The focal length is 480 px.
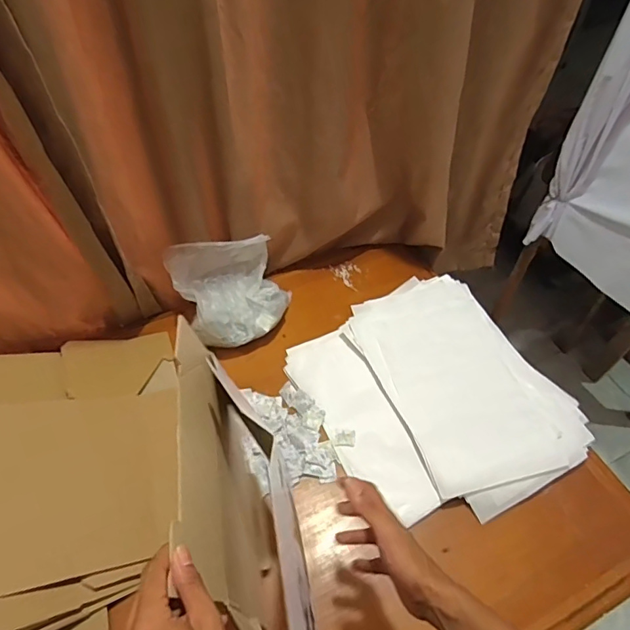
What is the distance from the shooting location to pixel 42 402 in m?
0.748

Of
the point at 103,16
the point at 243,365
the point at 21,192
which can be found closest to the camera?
the point at 103,16

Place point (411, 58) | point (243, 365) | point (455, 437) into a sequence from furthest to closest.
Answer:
point (243, 365)
point (455, 437)
point (411, 58)

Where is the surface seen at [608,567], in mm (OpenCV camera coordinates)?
(436, 376, 708)

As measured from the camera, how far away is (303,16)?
2.066 feet

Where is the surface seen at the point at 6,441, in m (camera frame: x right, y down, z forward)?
(-0.432, 0.177, 0.667)

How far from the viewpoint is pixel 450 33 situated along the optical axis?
25.94 inches

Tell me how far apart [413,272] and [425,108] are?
1.162 ft

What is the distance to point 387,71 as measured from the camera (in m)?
0.756

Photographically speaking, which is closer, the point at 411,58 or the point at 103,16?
the point at 103,16

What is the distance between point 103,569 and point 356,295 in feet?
2.123

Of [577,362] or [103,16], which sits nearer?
[103,16]

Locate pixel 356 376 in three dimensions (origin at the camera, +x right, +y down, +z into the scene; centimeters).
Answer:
(7.6, 11.2, 87.1)

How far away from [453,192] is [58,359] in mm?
843

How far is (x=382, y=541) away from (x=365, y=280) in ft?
2.171

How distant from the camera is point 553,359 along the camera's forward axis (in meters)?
1.832

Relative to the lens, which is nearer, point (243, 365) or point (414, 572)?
point (414, 572)

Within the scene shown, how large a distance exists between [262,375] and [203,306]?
0.550 ft

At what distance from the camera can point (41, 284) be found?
0.789 metres

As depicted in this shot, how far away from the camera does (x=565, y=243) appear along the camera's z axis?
1.096 meters

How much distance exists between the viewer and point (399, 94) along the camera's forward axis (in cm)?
77.5

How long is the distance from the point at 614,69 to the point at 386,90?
15.93 inches

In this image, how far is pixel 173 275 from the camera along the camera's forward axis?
0.872 metres
